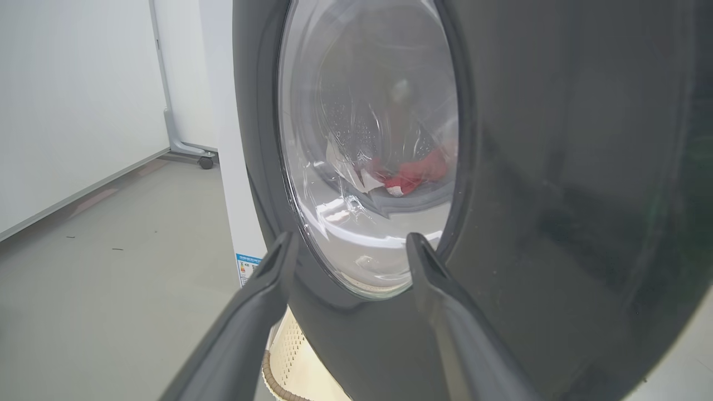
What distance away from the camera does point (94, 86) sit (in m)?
0.72

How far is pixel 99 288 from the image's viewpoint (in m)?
0.50

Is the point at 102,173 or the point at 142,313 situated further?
the point at 102,173

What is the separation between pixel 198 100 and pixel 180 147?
23.2 centimetres

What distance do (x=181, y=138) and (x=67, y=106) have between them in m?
0.40

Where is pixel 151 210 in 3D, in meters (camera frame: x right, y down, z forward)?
(-0.551, -0.007, 0.706)

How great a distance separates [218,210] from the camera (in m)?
0.78

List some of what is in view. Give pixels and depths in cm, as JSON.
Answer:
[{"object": "small black wheel", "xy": [206, 163], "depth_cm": 100.4}, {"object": "white wall", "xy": [78, 99], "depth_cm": 70.3}]

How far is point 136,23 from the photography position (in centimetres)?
78.0

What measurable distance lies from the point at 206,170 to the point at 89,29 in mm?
486

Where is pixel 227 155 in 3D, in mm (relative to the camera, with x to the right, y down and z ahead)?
(-201, -90, 415)

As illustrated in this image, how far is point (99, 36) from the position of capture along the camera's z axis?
0.69 m

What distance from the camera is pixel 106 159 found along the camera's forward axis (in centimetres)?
82.5

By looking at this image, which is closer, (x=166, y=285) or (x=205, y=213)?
(x=166, y=285)

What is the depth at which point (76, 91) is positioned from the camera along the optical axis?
688 mm

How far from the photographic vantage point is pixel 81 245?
0.57 metres

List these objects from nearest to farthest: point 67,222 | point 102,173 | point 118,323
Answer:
point 118,323 → point 67,222 → point 102,173

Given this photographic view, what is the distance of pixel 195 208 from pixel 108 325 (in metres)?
0.38
